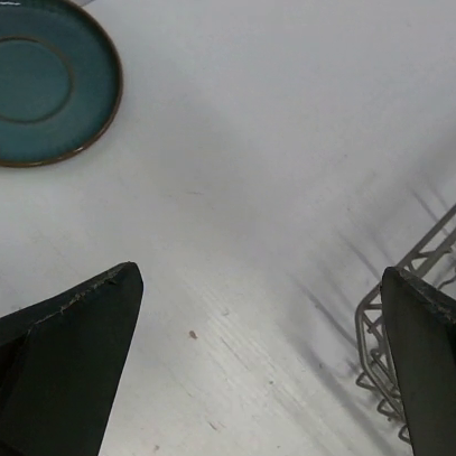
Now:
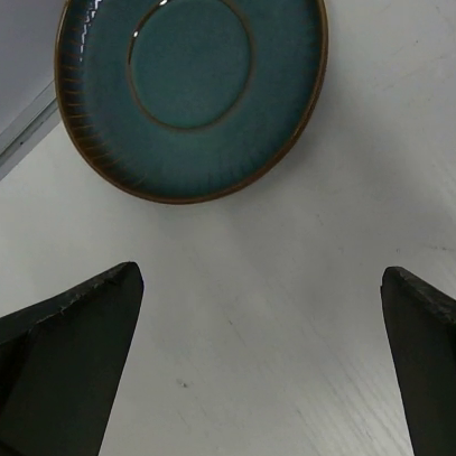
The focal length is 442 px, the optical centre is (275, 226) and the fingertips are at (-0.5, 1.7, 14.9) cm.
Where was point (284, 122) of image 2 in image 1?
[95, 124]
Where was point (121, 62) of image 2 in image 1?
out of view
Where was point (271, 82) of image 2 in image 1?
[85, 99]
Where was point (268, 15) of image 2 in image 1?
[82, 61]
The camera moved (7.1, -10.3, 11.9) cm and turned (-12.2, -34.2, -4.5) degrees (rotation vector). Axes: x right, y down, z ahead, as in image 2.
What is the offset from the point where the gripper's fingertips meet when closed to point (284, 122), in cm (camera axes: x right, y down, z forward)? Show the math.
Match in image 1: (95, 124)
Lens distortion: small
Without the rotation = (95, 124) rotated by (12.2, 34.2, 4.5) degrees = (380, 20)
Parallax in y = 20 - 122 = -102 px
Pixels from centre = 20 - 226 = -206 px
Depth = (focal length × move down - pixels from centre × move ahead) / parallax = (442 × (-10.3) - (-206) × 11.9) / (-102) = (-4552.6 - (-2451.4)) / (-102) = -2101.2 / (-102) = 20.6 cm
Right of the camera = (x - centre x) × depth / focal length = (284 - 275) × 20.6 / 442 = 0.4 cm
Down from the camera = (y - centre y) × depth / focal length = (122 - 226) × 20.6 / 442 = -4.8 cm
Offset = (right, down, depth) - fingertips = (0.4, -4.8, 20.6) - (-0.5, 1.7, 14.9) = (0.9, -6.5, 5.7) cm
Would the fingertips close on that exact spot? no
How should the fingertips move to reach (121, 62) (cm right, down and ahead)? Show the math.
Match in image 1: out of view, so can't triangulate
Estimated depth ≈ 22.3 cm
Right of the camera = (x - centre x) × depth / focal length = (121 - 275) × 22.3 / 442 = -7.8 cm
Down from the camera = (y - centre y) × depth / focal length = (62 - 226) × 22.3 / 442 = -8.3 cm
Offset = (right, down, depth) - fingertips = (-7.8, -8.3, 22.3) - (-0.5, 1.7, 14.9) = (-7.3, -10.0, 7.4) cm
Would the fingertips close on that exact spot? no
